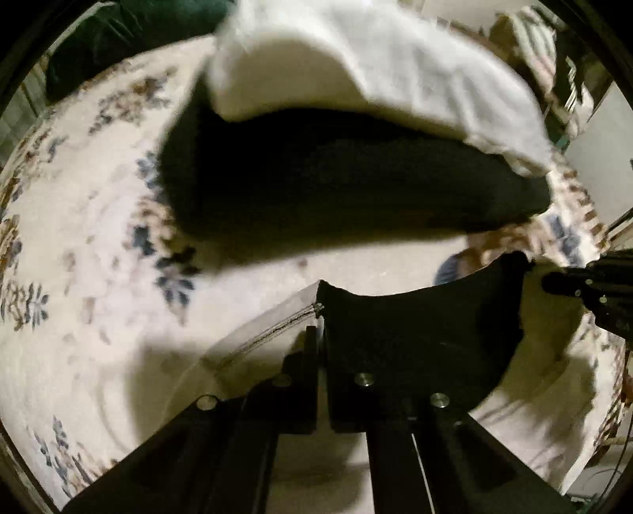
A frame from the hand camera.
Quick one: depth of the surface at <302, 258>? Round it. The surface at <302, 258> sits about 6 in away.
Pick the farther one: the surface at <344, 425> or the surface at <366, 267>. That would be the surface at <366, 267>.
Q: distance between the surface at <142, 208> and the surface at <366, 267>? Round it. Estimated: 7 in.
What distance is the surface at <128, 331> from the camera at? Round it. I'd say 5 in.
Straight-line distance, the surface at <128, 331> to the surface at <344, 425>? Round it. Just about 6 in.
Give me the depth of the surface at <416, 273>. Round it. Estimated at 6 in.
